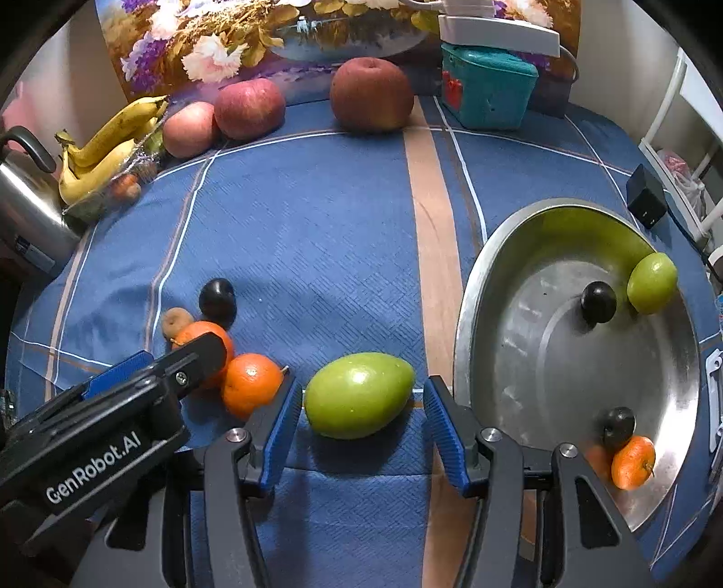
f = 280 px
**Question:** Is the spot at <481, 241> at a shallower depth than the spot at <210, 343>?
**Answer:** No

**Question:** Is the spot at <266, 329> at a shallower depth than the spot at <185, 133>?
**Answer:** Yes

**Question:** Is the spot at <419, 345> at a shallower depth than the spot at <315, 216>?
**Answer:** Yes

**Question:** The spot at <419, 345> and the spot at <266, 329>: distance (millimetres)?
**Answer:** 91 mm

